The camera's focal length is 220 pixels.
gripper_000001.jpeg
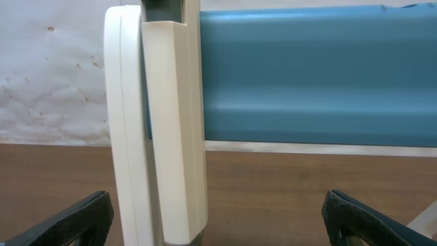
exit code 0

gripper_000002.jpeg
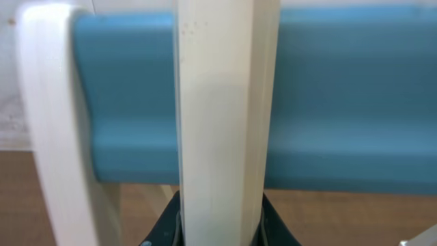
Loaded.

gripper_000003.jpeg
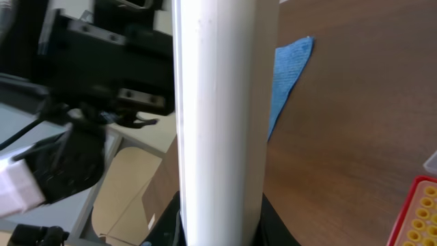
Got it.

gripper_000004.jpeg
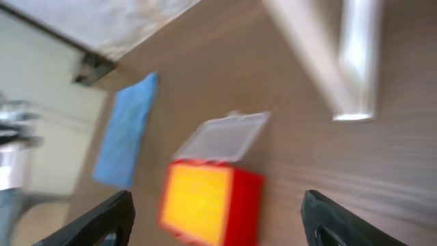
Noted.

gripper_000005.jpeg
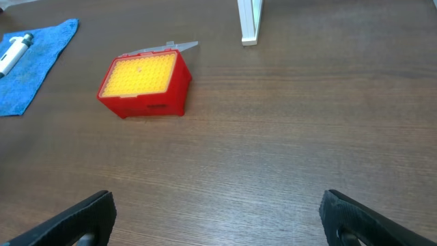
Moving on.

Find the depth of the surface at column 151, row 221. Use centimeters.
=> 28.1
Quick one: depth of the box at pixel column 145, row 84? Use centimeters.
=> 32.3
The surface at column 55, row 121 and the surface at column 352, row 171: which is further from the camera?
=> surface at column 55, row 121
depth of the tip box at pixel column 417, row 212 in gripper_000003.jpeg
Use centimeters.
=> 17.2
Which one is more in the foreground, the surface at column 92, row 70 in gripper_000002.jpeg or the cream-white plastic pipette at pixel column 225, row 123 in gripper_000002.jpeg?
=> cream-white plastic pipette at pixel column 225, row 123 in gripper_000002.jpeg
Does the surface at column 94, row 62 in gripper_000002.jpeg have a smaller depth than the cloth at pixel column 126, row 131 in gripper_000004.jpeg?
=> yes
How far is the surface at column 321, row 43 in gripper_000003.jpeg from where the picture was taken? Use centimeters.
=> 44.3
